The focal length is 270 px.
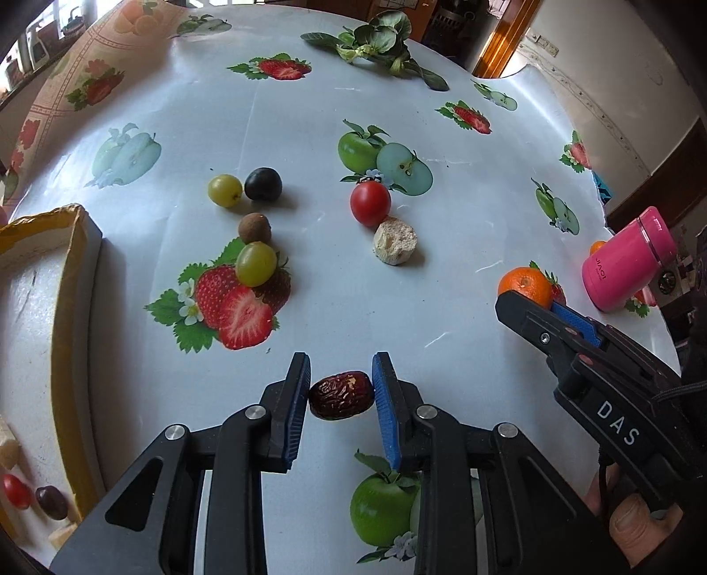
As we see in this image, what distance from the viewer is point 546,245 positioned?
23.2 centimetres

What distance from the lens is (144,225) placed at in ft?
0.537

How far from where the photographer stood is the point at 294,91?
225 millimetres

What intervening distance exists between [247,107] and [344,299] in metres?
0.207

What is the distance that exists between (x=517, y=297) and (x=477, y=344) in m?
0.058

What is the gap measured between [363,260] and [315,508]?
0.160m

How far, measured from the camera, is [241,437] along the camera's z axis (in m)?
0.067

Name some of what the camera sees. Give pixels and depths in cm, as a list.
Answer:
- wrinkly red date [339,395]: 10.9 cm

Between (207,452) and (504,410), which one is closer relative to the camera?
(207,452)

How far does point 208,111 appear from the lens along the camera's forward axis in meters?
0.200

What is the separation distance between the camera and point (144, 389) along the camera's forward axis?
0.124m

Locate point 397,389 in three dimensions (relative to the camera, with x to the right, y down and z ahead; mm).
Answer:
(21, 36, 93)

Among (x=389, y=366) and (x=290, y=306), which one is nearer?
(x=389, y=366)

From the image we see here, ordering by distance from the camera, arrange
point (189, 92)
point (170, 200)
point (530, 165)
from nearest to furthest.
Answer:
1. point (170, 200)
2. point (189, 92)
3. point (530, 165)

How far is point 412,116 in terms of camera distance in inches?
10.19

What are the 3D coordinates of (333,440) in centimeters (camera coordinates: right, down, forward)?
(-0.4, 8.2, 13.3)

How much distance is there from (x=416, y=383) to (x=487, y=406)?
0.185ft

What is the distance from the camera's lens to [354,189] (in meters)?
0.189
